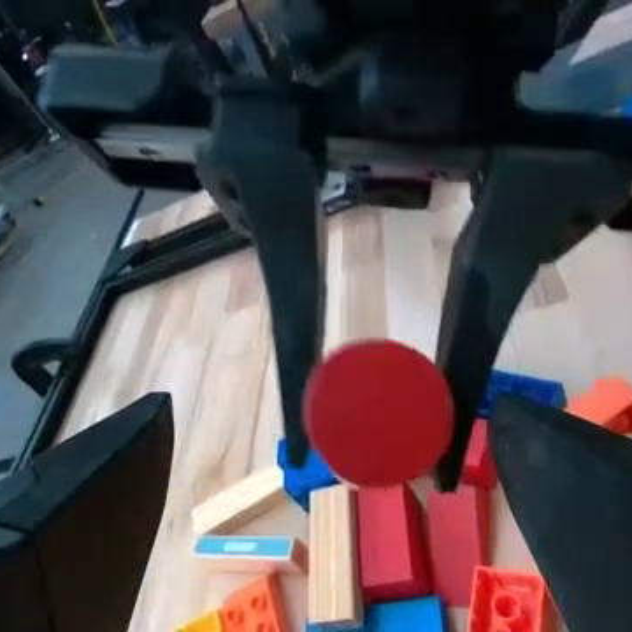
[request] Which direction should the gripper move sideways to line up with the orange brick @ (613, 406)?
[reply] right
[request] which direction does the orange brick @ (613, 406) need to be dragged to reach the small red block @ (395, 569), right or left?
[reply] left
[request] Toward which side of the frame must the orange brick @ (613, 406) be moved to get to the blue block @ (304, 483)? Say left or right.
[reply] left
[request] With respect to the picture, does the orange brick @ (613, 406) head down or up to reach the small red block @ (395, 569)?
[reply] down
